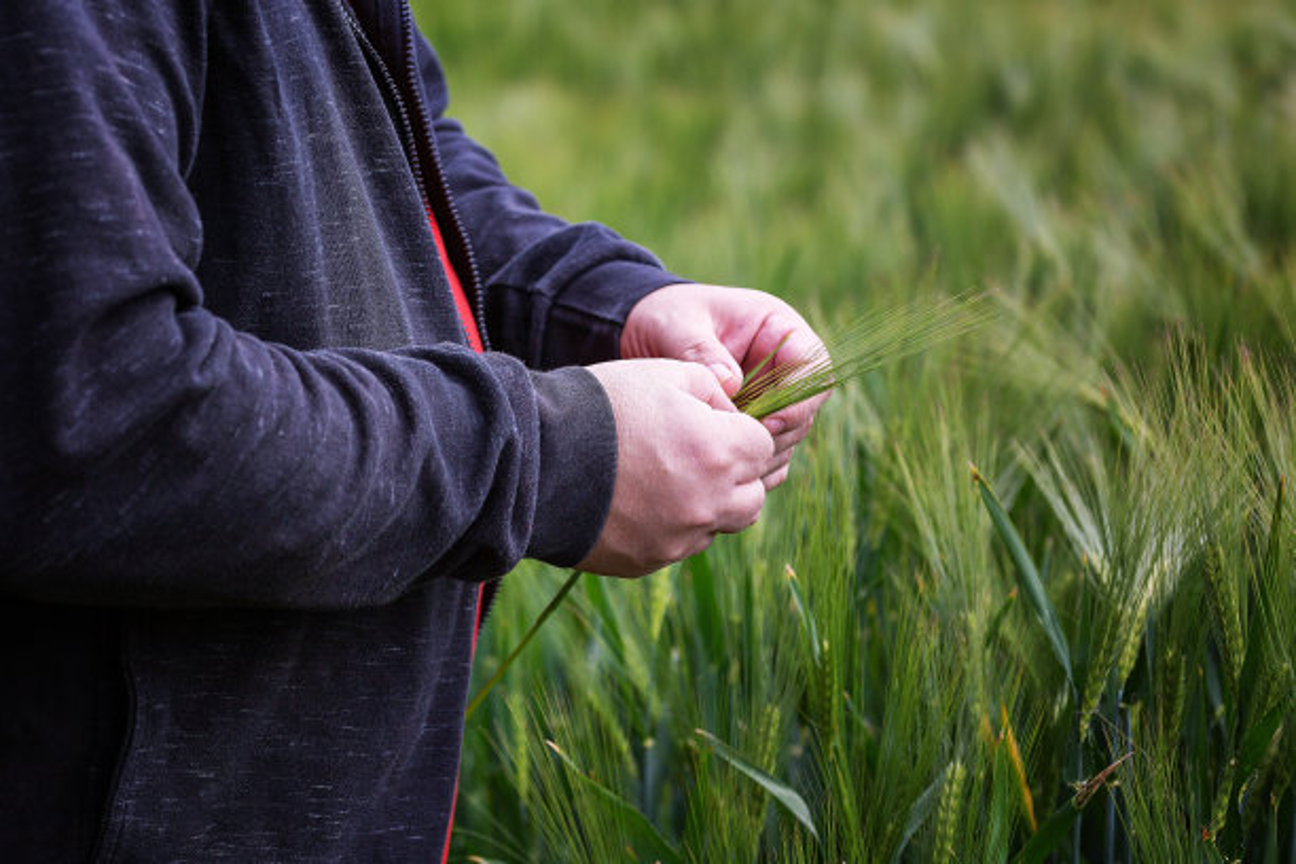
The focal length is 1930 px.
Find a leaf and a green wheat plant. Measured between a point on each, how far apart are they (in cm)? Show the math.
Leaf: pixel (1026, 574), depth ≈ 111.0 cm
Green wheat plant: pixel (814, 382), depth ≈ 100.5 cm
Gap across the image ≈ 16.9 cm
Depth gap = 111.0 - 100.5 = 10.5 cm
Total distance = √(gap across the image² + depth gap²) = √(16.9² + 10.5²) = 19.9 cm
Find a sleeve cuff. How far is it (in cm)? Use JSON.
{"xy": [572, 466], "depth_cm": 88.3}
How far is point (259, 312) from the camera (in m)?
0.88
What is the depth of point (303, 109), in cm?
87.7
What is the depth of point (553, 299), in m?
1.09
